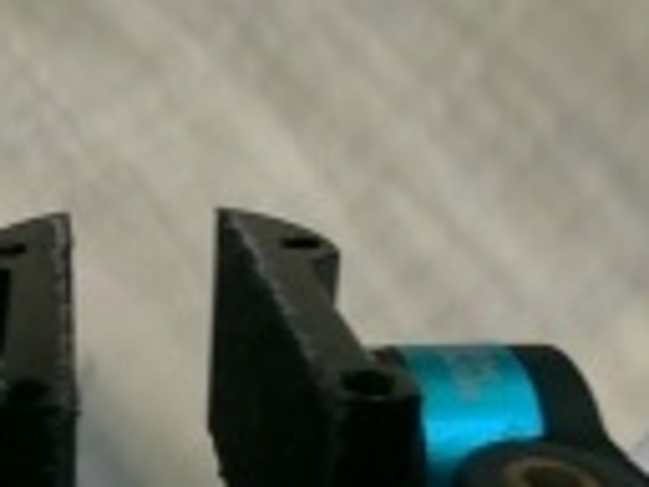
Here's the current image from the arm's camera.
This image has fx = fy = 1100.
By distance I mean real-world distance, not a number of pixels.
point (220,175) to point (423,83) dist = 4 cm
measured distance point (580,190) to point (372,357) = 10 cm
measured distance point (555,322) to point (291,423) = 9 cm
